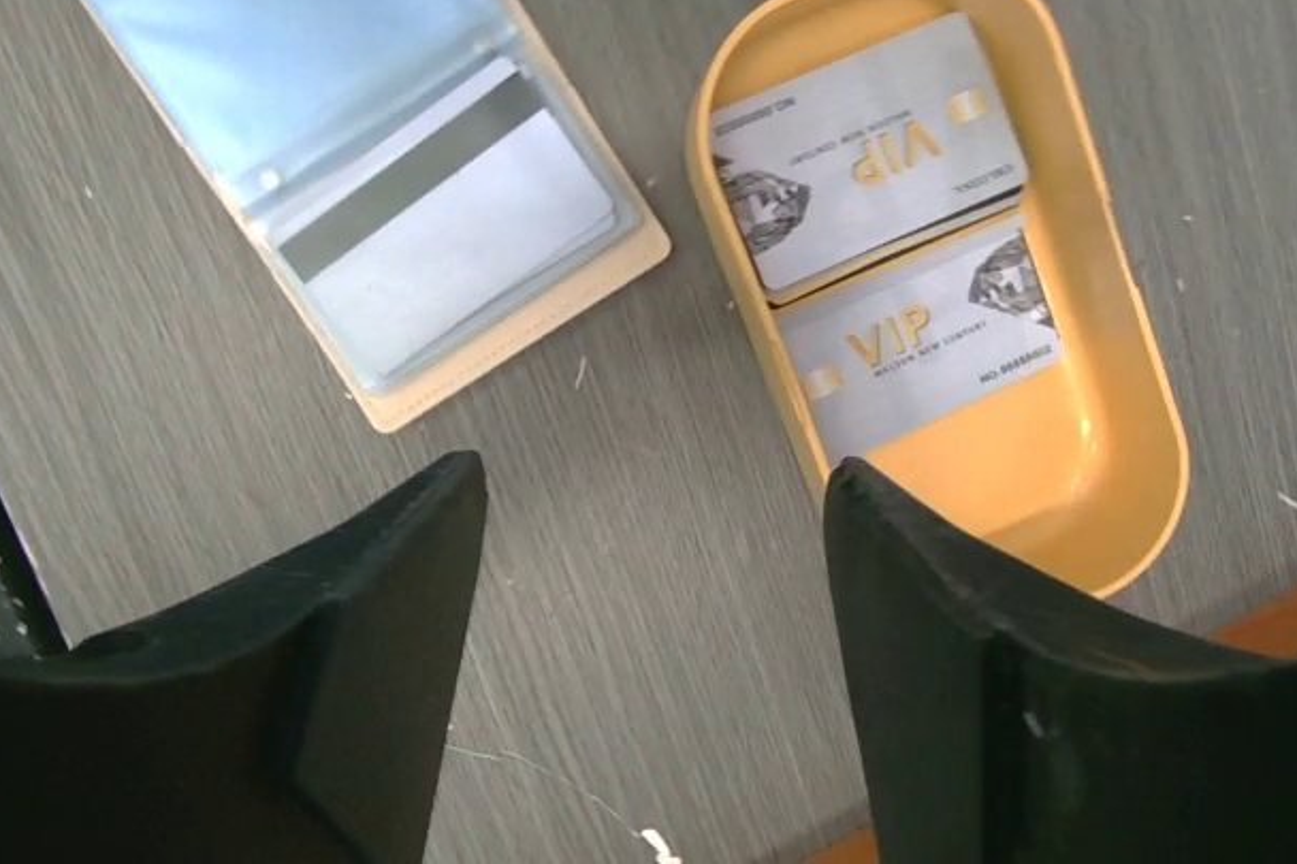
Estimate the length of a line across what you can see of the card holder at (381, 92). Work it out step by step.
Physical span: about 10.2 cm
Opposite edges: (222, 199), (516, 3)
Span in pixels = sqrt((516 - 222)^2 + (199 - 3)^2) = 353 px
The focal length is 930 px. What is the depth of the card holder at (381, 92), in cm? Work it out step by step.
Distance = focal length * physical span / span in pixels = 930 * 10.2 / 353 = 26.9 cm
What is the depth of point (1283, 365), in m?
0.307
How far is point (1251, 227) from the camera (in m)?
0.299
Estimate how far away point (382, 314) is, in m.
0.267
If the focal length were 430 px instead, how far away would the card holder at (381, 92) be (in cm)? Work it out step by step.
Distance = focal length * physical span / span in pixels = 430 * 10.2 / 353 = 12.4 cm
